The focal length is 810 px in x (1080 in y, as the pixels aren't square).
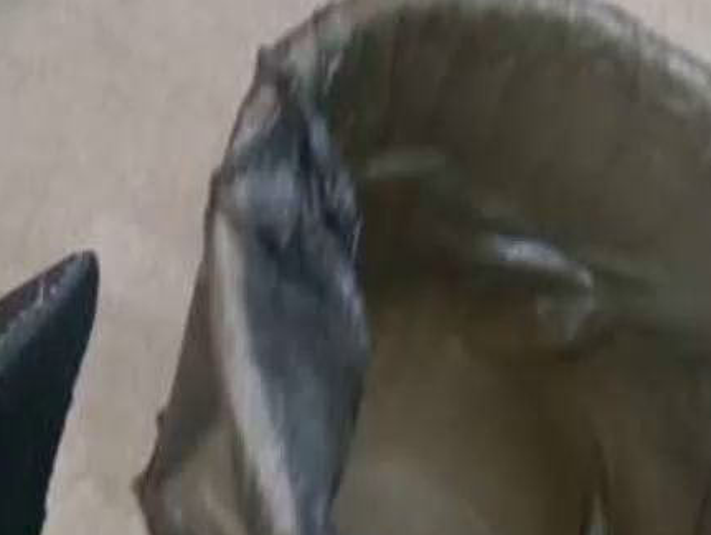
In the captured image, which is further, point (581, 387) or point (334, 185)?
point (581, 387)

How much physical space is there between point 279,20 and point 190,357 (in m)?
0.475

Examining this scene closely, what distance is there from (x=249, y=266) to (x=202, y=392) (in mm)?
37

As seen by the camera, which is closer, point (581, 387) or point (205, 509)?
point (205, 509)

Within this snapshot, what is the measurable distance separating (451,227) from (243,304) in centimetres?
19.0

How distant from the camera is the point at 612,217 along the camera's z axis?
0.370 m

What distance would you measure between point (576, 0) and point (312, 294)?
0.554 feet

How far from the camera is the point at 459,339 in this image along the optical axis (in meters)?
0.443

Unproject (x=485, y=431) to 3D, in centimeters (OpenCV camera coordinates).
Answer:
(7.4, 7.0, 46.4)

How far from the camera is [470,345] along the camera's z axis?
442 millimetres

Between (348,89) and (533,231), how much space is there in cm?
12.6

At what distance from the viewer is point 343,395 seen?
8.72 inches

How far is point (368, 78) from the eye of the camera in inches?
12.41

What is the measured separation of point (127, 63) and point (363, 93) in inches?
14.20

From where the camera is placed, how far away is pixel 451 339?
44.3 cm

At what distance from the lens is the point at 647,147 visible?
349mm

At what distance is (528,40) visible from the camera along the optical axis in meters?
0.337

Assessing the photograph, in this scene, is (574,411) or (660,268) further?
(574,411)

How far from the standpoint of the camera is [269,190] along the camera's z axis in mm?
236

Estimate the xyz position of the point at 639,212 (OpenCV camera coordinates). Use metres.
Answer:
(0.125, -0.018, 0.362)

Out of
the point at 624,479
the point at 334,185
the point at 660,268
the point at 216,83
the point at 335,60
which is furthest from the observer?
the point at 216,83

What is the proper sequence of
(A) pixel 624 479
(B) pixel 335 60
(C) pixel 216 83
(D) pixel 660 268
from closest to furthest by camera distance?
1. (B) pixel 335 60
2. (D) pixel 660 268
3. (A) pixel 624 479
4. (C) pixel 216 83

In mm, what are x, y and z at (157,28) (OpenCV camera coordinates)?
(-157, -142, 649)
